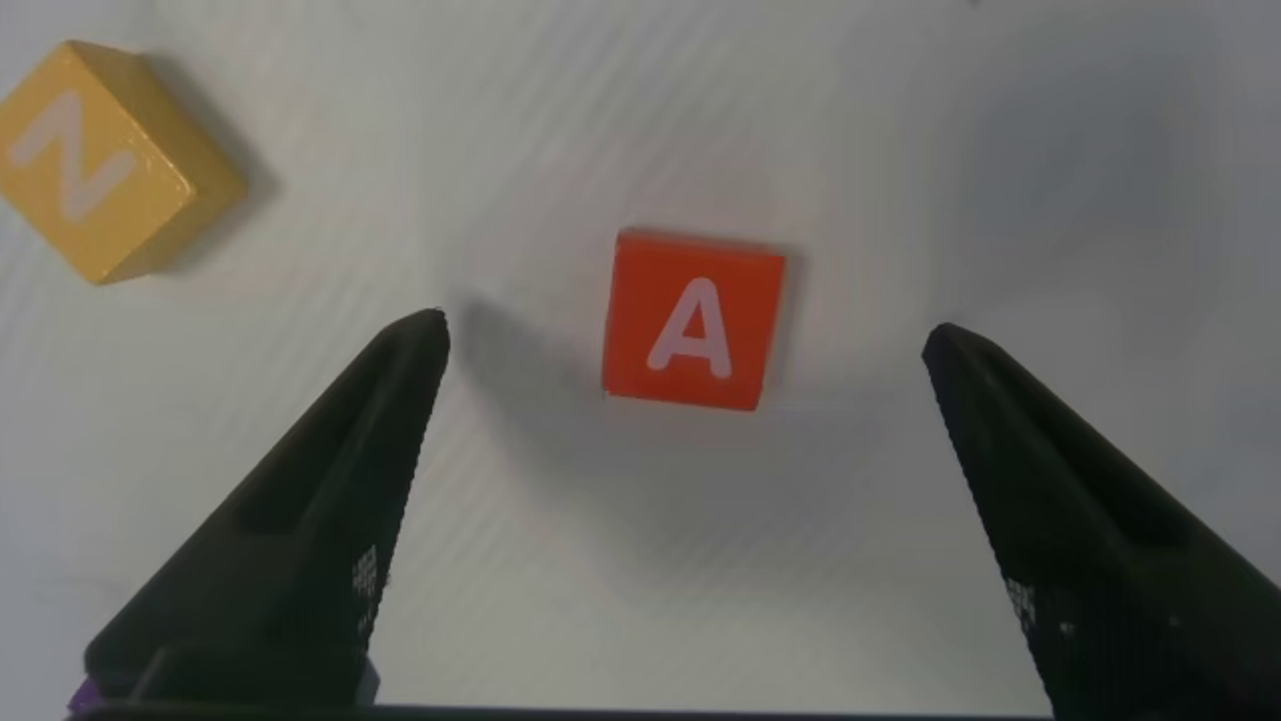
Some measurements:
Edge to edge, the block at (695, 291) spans 3.0cm.
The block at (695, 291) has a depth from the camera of 11.5cm.
